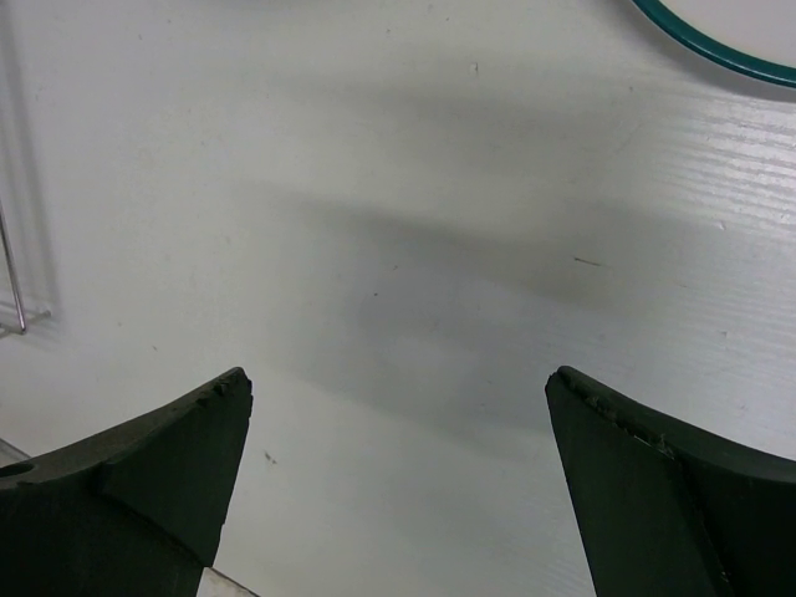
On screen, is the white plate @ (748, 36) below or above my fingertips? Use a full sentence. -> The white plate @ (748, 36) appears above the fingertips in the image.
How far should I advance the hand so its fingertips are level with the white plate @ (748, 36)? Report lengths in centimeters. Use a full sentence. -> The forward offset of the white plate @ (748, 36) from the gripper's fingertips along the approach axis is 7.0 centimeters.
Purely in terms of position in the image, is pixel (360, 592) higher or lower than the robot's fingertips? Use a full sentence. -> Pixel (360, 592) is lower in the image.
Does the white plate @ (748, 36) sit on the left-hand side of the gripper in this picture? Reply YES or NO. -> NO
